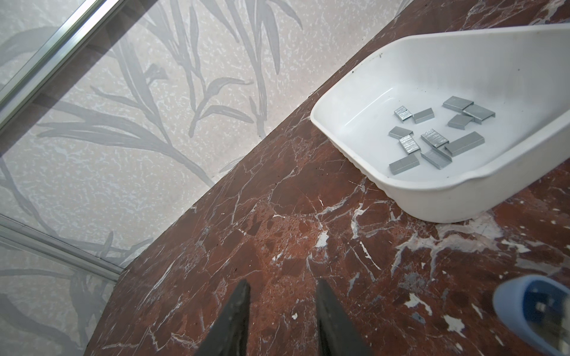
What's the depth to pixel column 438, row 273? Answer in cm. Its depth is about 15.3 centimeters.
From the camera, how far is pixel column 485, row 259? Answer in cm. The camera is 14.1 centimeters from pixel column 485, row 259.
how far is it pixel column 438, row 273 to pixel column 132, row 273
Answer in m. roughly 0.667 meters
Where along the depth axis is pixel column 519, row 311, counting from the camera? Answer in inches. Approximately 3.4 inches.
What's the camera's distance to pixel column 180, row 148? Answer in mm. It's about 540 millimeters away.
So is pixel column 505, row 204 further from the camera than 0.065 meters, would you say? Yes
